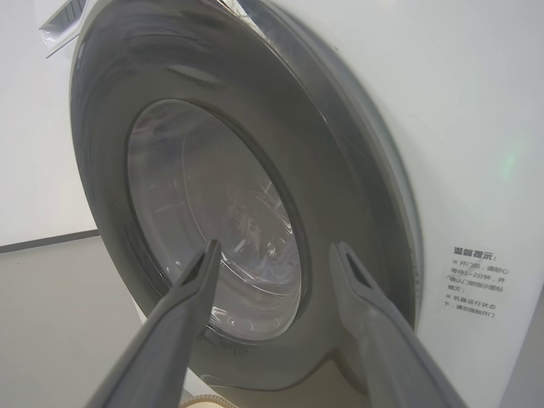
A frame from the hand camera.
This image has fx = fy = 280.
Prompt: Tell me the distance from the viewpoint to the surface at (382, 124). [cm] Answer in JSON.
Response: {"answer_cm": 17.0}

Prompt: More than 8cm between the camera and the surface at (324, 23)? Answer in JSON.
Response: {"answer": true}

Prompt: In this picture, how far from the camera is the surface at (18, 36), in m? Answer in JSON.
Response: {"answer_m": 1.144}

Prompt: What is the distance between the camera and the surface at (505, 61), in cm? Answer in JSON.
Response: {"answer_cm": 12.7}

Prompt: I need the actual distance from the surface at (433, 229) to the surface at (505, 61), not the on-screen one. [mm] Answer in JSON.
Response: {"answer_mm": 96}

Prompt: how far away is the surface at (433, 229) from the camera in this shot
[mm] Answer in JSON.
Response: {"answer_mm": 173}

